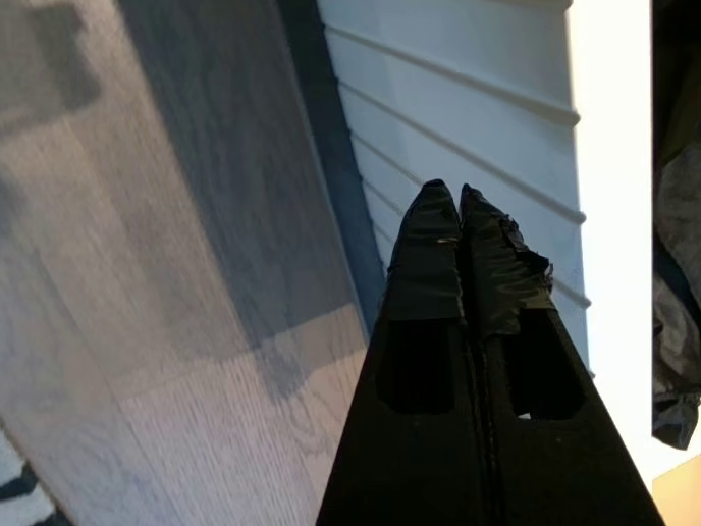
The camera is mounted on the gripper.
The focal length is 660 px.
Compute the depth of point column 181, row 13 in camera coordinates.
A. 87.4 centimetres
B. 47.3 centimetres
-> B
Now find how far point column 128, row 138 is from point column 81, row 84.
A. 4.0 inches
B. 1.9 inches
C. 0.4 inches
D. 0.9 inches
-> B
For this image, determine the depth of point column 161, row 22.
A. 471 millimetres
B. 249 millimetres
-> A
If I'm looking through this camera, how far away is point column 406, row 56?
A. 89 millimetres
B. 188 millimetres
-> B
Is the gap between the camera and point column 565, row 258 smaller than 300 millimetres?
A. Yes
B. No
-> A
